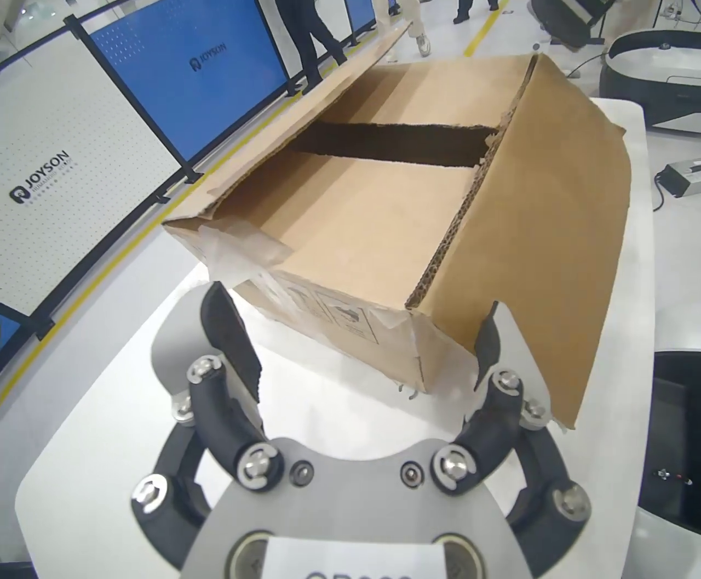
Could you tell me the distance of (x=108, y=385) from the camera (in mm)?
352

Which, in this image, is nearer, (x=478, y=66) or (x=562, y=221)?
(x=562, y=221)

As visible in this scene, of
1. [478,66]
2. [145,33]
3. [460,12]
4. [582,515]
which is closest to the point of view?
[582,515]

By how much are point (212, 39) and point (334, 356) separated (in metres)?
2.884

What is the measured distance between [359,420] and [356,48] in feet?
13.697

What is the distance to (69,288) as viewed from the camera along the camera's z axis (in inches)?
65.03

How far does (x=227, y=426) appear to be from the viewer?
0.221 feet

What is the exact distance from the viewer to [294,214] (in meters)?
0.171

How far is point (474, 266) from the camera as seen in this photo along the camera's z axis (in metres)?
0.125

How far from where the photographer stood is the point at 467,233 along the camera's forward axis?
0.126 metres

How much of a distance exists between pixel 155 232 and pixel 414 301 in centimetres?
229.8

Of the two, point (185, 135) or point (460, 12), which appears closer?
point (185, 135)

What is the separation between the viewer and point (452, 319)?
4.59 inches

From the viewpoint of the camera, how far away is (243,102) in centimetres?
231.6

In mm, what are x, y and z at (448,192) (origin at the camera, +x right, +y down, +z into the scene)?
(51, -54, 144)

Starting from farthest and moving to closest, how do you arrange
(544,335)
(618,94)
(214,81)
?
(214,81) > (618,94) > (544,335)

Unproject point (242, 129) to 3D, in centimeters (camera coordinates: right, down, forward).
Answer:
(-108.1, -151.2, 239.7)

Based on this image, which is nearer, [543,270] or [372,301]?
[372,301]

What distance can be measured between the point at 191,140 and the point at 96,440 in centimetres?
246.6

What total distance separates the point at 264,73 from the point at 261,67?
0.159 feet

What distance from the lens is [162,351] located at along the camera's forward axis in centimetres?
8.0

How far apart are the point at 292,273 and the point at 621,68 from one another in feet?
6.174

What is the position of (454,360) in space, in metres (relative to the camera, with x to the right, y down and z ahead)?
(0.095, 0.069, 0.255)
